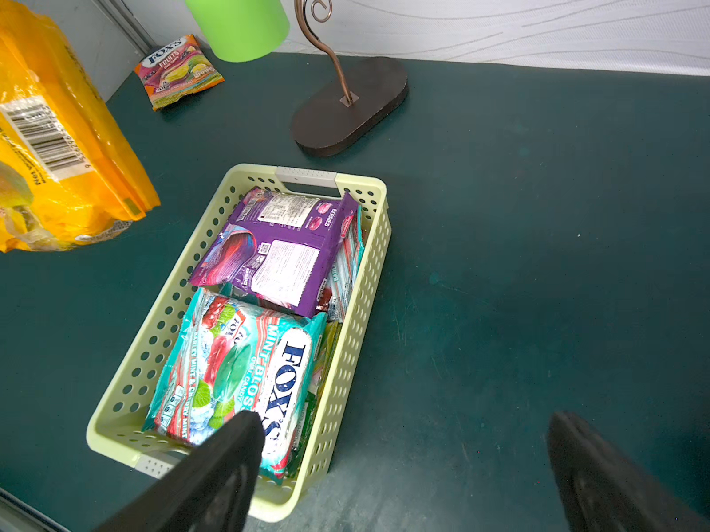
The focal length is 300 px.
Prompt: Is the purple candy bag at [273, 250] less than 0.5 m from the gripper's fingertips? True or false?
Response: True.

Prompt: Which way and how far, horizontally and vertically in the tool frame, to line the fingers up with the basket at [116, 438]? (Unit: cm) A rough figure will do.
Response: The alignment correction needed for the basket at [116, 438] in gripper coordinates is 25 cm to the left and 16 cm down.

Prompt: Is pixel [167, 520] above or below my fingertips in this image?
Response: In the image, pixel [167, 520] is below the fingertips.

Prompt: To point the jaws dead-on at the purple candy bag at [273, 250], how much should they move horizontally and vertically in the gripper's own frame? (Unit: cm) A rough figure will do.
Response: You'd move 14 cm to the left and 5 cm down.

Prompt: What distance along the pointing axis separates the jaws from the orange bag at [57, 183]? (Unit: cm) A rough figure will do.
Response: The orange bag at [57, 183]: 14 cm.

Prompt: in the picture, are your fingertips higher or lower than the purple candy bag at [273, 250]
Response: The fingertips are lower in the picture.

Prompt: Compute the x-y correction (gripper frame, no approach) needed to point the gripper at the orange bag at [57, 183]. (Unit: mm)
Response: To line the gripper up with the orange bag at [57, 183] in its own frame, it should move 239 mm to the left and 39 mm up.

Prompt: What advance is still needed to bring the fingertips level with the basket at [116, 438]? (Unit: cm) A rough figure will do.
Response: Something like 10 cm.

